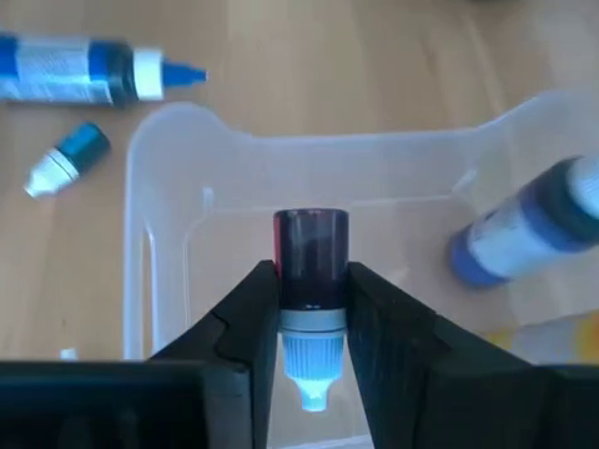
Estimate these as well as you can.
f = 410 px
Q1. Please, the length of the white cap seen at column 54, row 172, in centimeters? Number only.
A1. 2.6

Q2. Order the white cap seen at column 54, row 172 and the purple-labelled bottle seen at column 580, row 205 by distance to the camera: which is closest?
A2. purple-labelled bottle

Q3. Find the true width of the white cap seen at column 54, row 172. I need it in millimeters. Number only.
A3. 17

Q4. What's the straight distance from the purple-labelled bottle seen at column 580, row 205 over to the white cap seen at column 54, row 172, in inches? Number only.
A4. 9.3

